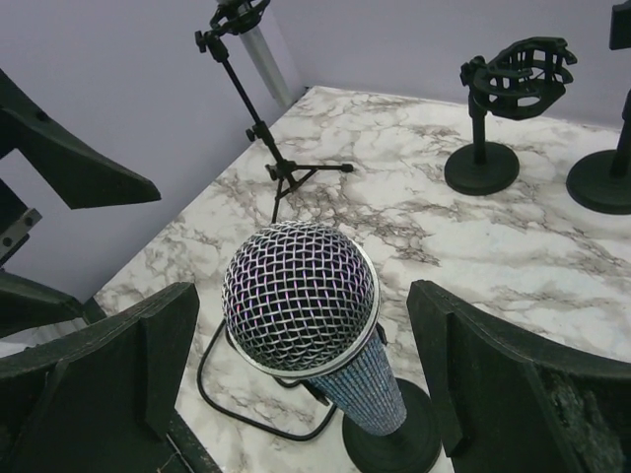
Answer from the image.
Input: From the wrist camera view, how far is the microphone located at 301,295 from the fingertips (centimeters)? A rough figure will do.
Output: Roughly 4 cm
